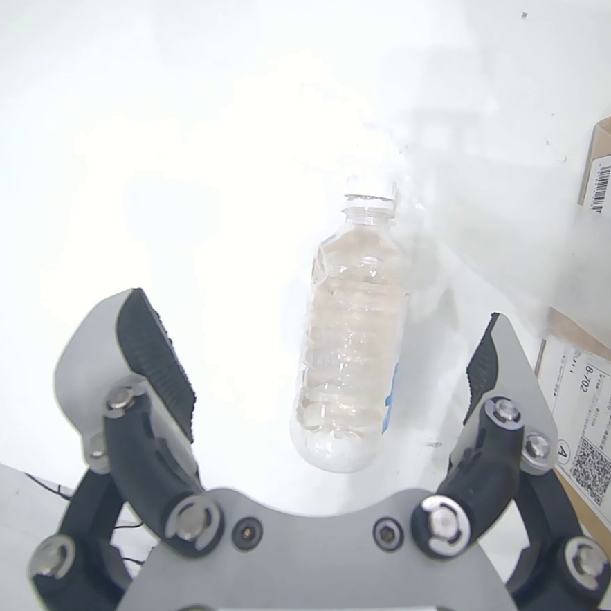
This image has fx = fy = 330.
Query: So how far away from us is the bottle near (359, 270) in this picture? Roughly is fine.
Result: 179mm
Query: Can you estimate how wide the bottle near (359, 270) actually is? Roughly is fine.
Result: 57mm
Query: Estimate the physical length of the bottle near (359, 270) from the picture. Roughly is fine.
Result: 176mm
